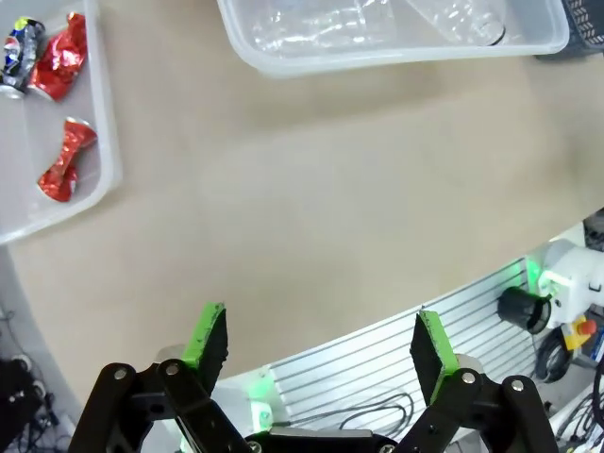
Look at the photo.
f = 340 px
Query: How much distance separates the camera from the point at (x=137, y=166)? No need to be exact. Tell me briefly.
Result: Close to 38 cm.
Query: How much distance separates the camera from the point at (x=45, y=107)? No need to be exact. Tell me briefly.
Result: Close to 34 cm.
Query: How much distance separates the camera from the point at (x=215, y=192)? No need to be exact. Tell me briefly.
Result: Close to 41 cm.
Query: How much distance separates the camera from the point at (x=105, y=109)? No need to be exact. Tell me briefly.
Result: Close to 36 cm.
